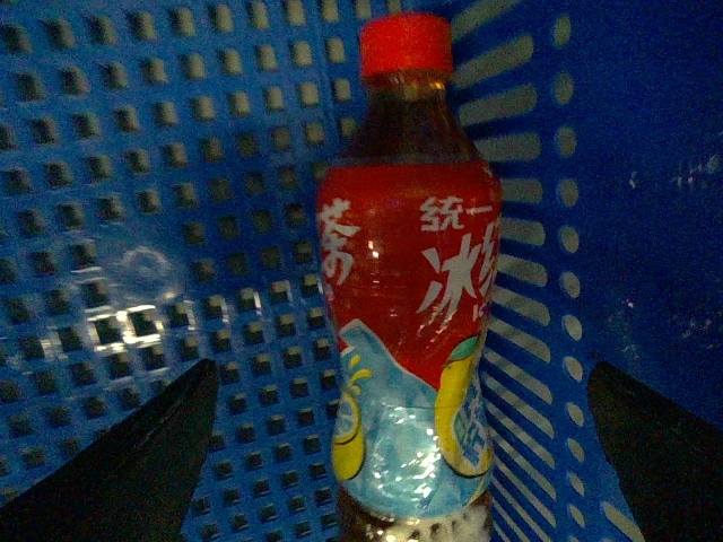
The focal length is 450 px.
1. What distance is the spot at pixel (193, 199) from the camera at?
171 mm.
2. what is distance between the blue basket @ (134, 226) and the drink @ (409, 282)
106 mm.
3. How far away from the viewer does the blue basket @ (134, 226) sit?
168 mm.
